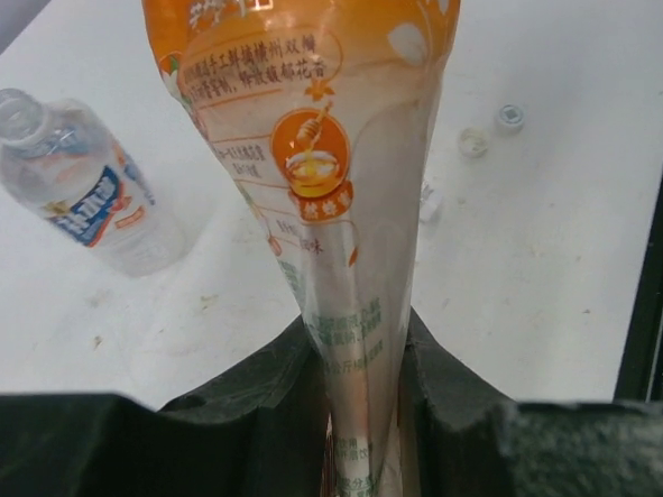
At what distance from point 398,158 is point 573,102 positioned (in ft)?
1.643

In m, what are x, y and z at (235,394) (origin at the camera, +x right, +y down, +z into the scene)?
(-0.015, 0.024, 0.080)

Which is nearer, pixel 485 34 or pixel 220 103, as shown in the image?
pixel 220 103

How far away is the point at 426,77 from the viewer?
0.248ft

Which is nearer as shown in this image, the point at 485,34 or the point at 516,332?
the point at 516,332

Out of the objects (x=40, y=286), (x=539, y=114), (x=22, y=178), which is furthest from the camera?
(x=539, y=114)

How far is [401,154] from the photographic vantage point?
0.078 metres

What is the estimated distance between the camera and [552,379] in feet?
1.263

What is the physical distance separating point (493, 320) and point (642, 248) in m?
0.162

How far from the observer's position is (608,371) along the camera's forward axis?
15.10 inches

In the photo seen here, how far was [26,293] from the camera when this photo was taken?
0.453 meters

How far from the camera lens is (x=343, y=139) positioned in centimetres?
7.1

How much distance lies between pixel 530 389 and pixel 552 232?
5.83 inches

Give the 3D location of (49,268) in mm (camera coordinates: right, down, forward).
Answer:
(-251, 18, 461)

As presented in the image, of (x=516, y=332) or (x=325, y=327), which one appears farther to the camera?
(x=516, y=332)

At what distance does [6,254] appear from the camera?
470mm

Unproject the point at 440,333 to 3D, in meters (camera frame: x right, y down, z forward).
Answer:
(0.094, 0.073, 0.408)

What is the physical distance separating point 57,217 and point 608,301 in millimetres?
434

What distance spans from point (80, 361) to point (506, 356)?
358 mm

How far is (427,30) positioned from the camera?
7.3 cm

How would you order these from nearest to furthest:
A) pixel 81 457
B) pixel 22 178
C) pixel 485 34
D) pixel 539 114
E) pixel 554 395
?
pixel 81 457
pixel 22 178
pixel 554 395
pixel 539 114
pixel 485 34

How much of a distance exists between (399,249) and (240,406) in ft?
0.119

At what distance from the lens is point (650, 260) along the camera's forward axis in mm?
417
